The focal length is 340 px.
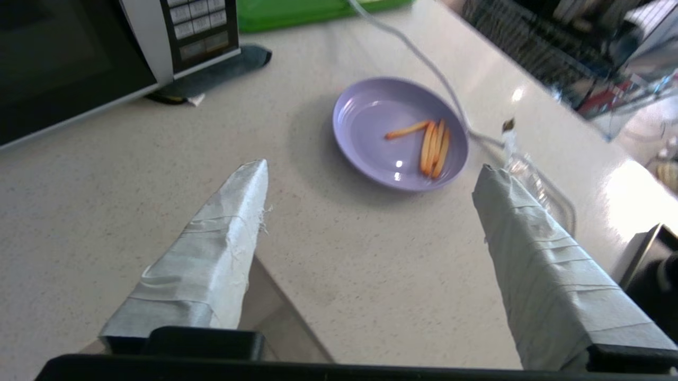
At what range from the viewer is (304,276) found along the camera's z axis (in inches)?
14.74

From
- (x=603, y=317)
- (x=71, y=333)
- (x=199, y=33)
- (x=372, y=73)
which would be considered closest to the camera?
(x=603, y=317)

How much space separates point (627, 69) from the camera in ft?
2.869

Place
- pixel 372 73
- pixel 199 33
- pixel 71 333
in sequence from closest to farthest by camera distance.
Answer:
pixel 71 333 → pixel 199 33 → pixel 372 73

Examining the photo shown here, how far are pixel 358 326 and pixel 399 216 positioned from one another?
145mm

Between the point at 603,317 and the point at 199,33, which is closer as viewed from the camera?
the point at 603,317

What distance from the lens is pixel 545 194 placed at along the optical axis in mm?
494

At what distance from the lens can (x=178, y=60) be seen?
41.0 centimetres

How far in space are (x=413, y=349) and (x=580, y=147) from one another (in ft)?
1.460

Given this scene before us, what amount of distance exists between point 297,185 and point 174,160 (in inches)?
5.88

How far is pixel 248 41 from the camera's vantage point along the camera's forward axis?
52.3 cm

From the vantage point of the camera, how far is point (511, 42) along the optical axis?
103.0cm

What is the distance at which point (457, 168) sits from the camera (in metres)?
0.460

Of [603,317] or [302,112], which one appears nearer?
[603,317]

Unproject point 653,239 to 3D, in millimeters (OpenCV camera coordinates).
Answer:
(437, 66, 473)

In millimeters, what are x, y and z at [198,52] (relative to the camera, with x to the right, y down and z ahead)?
(-176, -173, 421)

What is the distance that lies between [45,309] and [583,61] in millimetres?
1205

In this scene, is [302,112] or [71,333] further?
[302,112]

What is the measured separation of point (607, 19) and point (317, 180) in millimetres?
909

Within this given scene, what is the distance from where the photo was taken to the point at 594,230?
0.483 metres

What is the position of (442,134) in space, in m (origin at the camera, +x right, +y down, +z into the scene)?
(0.147, -0.084, 0.497)

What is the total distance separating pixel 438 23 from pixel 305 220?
477 mm

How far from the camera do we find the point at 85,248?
33.7cm
